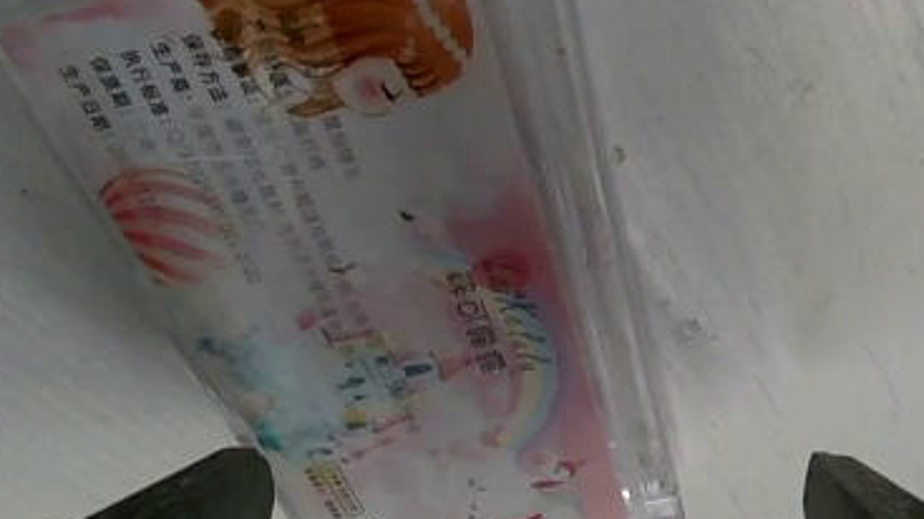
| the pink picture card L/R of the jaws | left |
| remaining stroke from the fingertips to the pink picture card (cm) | 0.8 |
